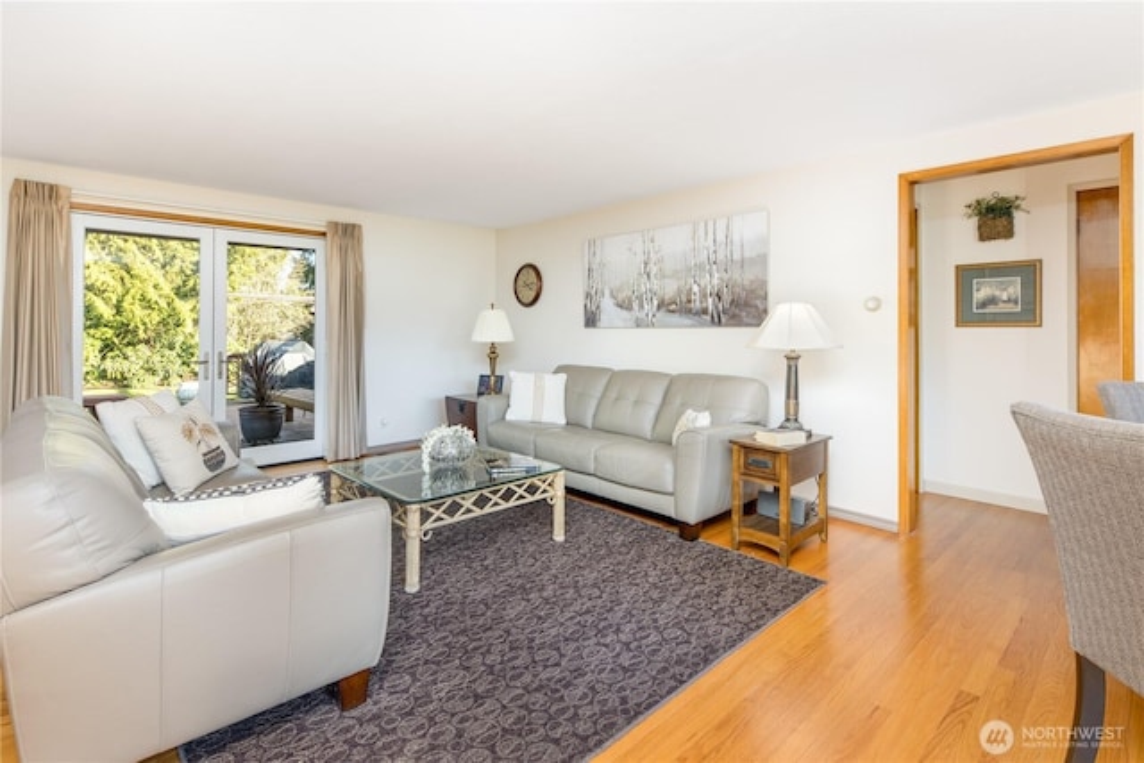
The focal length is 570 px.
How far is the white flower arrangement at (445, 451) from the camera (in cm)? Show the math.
Edge pixels: (420, 448), (477, 448)
Real span ≈ 31.7 cm
Span in the image = 477 - 420 = 57 px
Distance from the camera = focal length × real span / span in the image = 570 × 31.7 / 57 = 317.0 cm
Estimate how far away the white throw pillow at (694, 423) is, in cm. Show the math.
Edge pixels: (671, 434), (711, 415)
Real span ≈ 27.1 cm
Span in the image = √((711 - 671)² + (434 - 415)²) = 44 px
Distance from the camera = focal length × real span / span in the image = 570 × 27.1 / 44 = 351.1 cm
